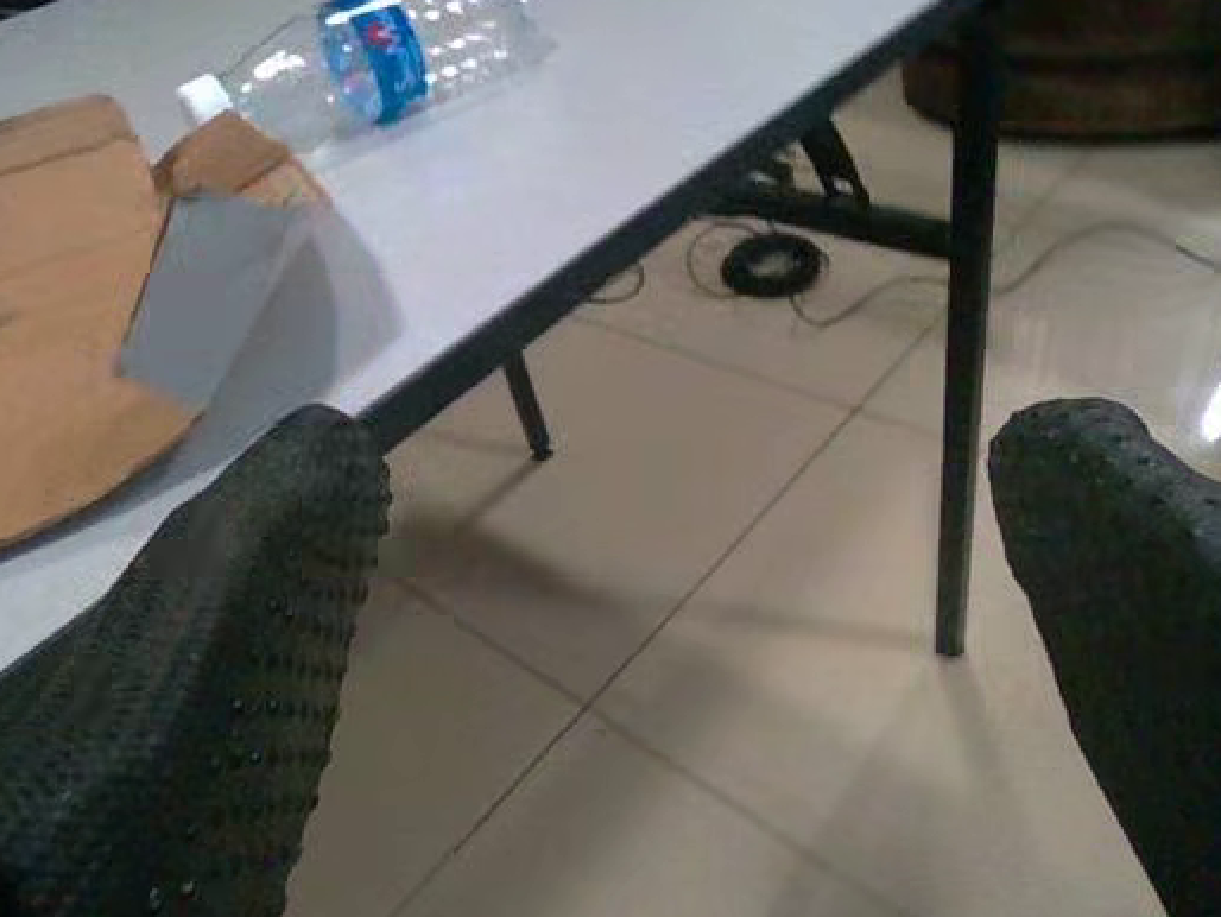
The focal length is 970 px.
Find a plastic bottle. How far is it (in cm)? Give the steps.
Pixel: (381, 53)
Edge pixels: (194, 118), (529, 3)
Apparent span = √((529 - 194)² + (118 - 3)²) = 354 px
Actual span ≈ 15.5 cm
Depth = focal length · actual span / apparent span = 970 · 15.5 / 354 = 42.5 cm
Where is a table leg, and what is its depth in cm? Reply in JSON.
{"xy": [972, 191], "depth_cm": 65.4}
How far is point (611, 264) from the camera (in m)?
0.307
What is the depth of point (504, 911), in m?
0.838
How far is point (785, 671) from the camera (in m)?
0.972
